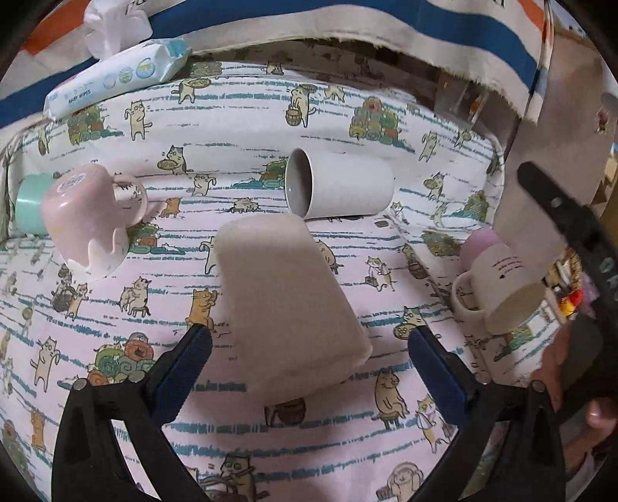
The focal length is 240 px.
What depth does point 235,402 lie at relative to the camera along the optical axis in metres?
0.126

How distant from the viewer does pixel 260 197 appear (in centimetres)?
29.7

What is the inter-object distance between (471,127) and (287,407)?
453 mm

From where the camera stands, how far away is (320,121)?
248 millimetres

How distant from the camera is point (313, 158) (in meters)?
0.219

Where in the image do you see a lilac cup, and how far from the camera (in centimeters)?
[482, 241], 22.0 centimeters

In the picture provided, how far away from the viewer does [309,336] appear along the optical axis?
0.121 metres

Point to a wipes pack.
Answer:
(115, 77)

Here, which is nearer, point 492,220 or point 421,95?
point 421,95

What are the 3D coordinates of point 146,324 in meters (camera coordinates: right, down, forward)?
(-0.127, 0.052, 0.150)

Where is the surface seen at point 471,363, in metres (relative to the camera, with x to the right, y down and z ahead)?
(0.146, 0.094, 0.159)

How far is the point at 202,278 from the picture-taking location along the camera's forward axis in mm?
193

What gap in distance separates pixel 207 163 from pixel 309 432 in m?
0.294

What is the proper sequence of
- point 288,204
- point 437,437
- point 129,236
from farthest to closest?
point 288,204
point 129,236
point 437,437

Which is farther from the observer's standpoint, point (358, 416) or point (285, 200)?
point (285, 200)

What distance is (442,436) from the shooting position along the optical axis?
11.6cm

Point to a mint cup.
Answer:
(30,208)

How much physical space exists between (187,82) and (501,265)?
392mm

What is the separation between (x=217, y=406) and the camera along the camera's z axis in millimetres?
122

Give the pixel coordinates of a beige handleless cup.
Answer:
(290,304)

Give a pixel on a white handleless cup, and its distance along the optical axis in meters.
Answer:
(340, 189), 0.233 meters

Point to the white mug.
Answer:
(498, 285)

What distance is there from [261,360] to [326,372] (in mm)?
35
